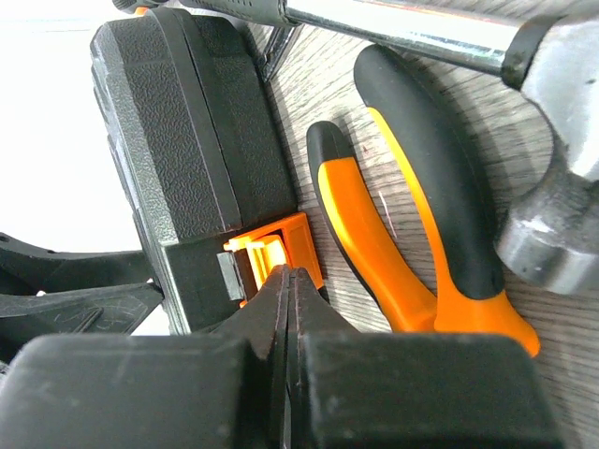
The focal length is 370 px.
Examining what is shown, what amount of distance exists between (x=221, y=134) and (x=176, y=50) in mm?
38

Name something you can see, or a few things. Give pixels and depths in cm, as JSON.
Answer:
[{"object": "hammer", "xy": [562, 215], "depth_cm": 6.4}, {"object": "orange latch", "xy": [281, 245], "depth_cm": 15.0}]

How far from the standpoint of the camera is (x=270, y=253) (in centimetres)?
15.2

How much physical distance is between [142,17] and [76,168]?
0.70m

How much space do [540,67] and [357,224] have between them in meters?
0.07

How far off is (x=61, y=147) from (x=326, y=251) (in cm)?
75.5

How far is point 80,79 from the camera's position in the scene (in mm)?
742

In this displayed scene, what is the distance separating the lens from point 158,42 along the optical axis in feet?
0.49

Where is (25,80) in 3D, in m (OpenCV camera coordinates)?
(-0.518, -0.285, 0.701)

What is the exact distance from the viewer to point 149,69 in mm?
146

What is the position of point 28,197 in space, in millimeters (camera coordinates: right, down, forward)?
(-516, -60, 705)

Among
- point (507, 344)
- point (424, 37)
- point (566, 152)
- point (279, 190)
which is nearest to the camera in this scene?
point (507, 344)

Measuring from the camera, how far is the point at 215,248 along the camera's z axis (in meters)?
0.16

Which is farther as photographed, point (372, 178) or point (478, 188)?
point (372, 178)

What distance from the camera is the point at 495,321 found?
87mm

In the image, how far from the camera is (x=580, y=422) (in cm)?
8.9

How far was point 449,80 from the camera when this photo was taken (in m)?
0.09

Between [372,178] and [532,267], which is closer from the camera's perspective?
[532,267]
